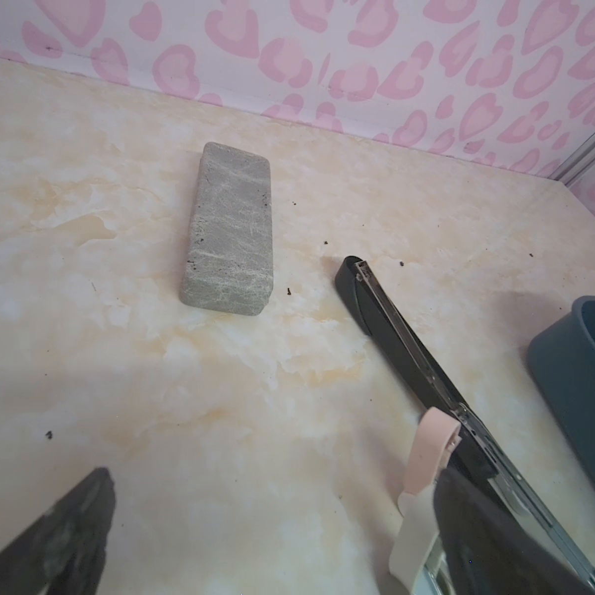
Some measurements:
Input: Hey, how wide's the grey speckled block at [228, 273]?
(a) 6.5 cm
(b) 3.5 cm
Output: a
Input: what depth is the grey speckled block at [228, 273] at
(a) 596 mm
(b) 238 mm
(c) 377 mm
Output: b
